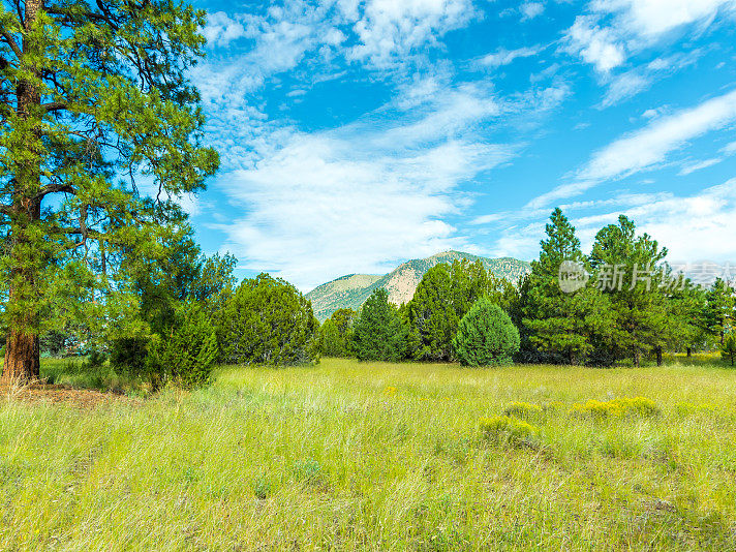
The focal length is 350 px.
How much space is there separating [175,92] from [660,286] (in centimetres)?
2866

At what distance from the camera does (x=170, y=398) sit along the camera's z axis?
26.7ft

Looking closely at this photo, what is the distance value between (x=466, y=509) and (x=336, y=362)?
71.0 feet

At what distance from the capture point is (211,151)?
9.79m

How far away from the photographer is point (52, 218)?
27.5 feet

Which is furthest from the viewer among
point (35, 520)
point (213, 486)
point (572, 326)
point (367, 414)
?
point (572, 326)

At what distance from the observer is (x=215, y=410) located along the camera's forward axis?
6673mm

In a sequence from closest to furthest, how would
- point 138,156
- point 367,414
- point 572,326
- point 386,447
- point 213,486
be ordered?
point 213,486 → point 386,447 → point 367,414 → point 138,156 → point 572,326

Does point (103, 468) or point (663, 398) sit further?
point (663, 398)

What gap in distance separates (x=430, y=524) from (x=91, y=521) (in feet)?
9.23

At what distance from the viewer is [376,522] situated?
3.10m

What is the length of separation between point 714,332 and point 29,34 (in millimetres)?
48984

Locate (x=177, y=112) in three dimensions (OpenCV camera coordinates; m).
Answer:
(-4.65, -4.00, 8.61)

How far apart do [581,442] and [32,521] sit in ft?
20.8

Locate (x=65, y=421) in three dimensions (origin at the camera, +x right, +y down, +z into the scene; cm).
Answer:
(-480, 231, 564)

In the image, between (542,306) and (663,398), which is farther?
(542,306)

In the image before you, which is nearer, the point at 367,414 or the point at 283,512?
the point at 283,512

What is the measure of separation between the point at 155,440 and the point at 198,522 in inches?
85.9

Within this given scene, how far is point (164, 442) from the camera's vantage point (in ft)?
15.1

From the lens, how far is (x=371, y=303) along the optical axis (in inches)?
1043

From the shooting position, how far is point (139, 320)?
7964mm

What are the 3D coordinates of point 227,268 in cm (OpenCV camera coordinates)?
(-672, -36, 1691)

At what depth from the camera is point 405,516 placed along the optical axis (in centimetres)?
311
